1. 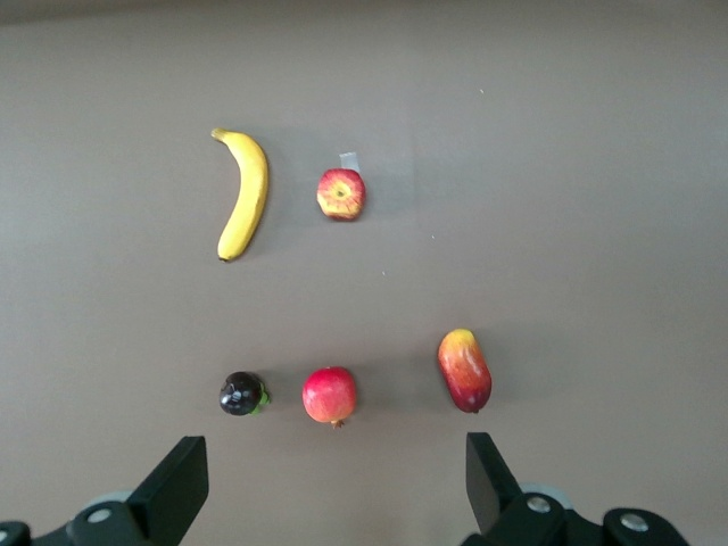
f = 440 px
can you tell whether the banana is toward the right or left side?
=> left
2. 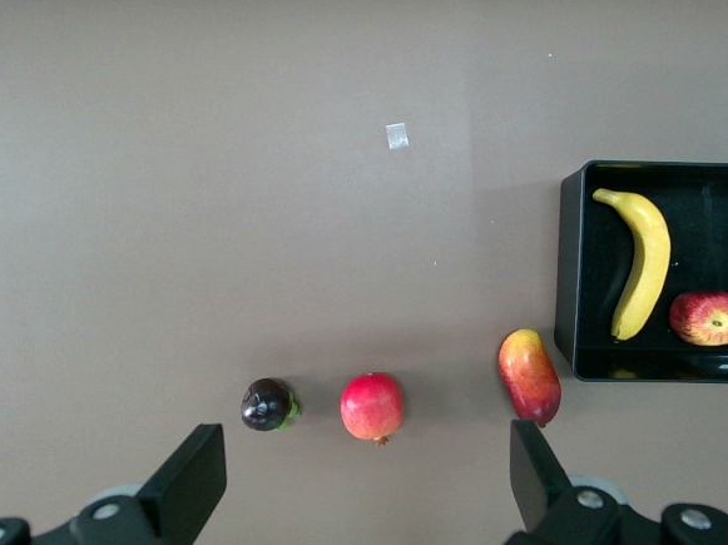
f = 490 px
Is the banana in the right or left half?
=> right
